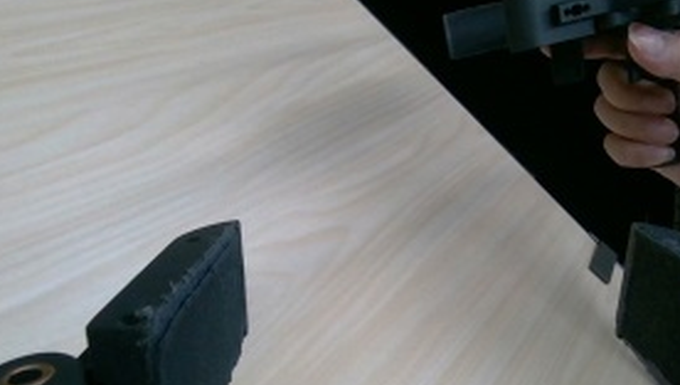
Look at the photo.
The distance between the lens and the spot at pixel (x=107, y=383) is 0.066 metres.
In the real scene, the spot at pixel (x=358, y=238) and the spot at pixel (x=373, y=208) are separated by 0.031 metres, point to point.
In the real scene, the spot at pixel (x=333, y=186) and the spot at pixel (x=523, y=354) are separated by 0.168 metres, point to point.
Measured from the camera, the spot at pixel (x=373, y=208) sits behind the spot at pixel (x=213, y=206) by 0.054 metres.
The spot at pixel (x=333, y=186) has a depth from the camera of 0.358 metres.
